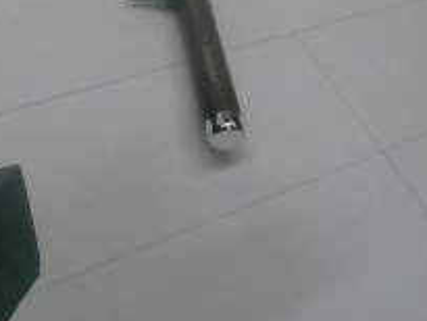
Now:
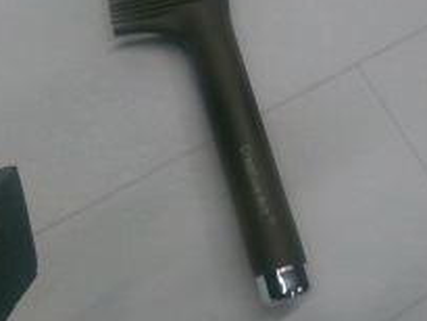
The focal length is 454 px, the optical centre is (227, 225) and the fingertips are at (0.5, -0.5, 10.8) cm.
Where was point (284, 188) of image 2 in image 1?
[230, 73]
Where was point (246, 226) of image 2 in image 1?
[200, 93]
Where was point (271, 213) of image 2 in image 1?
[219, 81]
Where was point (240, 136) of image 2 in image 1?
[203, 43]
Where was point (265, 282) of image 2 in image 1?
[209, 120]
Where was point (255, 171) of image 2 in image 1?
[210, 60]
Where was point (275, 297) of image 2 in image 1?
[216, 130]
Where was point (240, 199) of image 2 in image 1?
[198, 76]
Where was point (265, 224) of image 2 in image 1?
[213, 87]
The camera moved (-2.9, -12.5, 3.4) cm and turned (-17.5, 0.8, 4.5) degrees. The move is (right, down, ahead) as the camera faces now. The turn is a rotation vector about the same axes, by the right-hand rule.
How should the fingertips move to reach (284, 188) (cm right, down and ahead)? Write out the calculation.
In image 1: (230, 73)
Lens distortion: small
Corrected for the turn = (230, 73) rotated by (17.5, -0.8, -4.5) degrees = (203, -104)
Parallax in y = -104 - 188 = -292 px
Pixels from centre = -104 - 225 = -329 px
Depth = (focal length * move down - pixels from centre * move ahead) / parallax = (454 * (-12.5) - (-329) * 3.4) / (-292) = (-5675 - (-1118.6)) / (-292) = -4556.4 / (-292) = 15.6 cm
Right of the camera = (x - centre x) * depth / focal length = (284 - 227) * 15.6 / 454 = 2.0 cm
Down from the camera = (y - centre y) * depth / focal length = (188 - 225) * 15.6 / 454 = -1.3 cm
Offset = (right, down, depth) - fingertips = (2.0, -1.3, 15.6) - (0.5, -0.5, 10.8) = (1.5, -0.8, 4.8) cm
Between the fingers? no
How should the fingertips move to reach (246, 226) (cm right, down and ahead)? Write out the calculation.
In image 1: (200, 93)
Lens distortion: small
Corrected for the turn = (200, 93) rotated by (17.5, -0.8, -4.5) degrees = (171, -75)
Parallax in y = -75 - 226 = -301 px
Pixels from centre = -75 - 225 = -300 px
Depth = (focal length * move down - pixels from centre * move ahead) / parallax = (454 * (-12.5) - (-300) * 3.4) / (-301) = (-5675 - (-1020)) / (-301) = -4655 / (-301) = 15.5 cm
Right of the camera = (x - centre x) * depth / focal length = (246 - 227) * 15.5 / 454 = 0.6 cm
Down from the camera = (y - centre y) * depth / focal length = (226 - 225) * 15.5 / 454 = 0.0 cm
Offset = (right, down, depth) - fingertips = (0.6, 0.0, 15.5) - (0.5, -0.5, 10.8) = (0.1, 0.5, 4.7) cm
Between the fingers? no
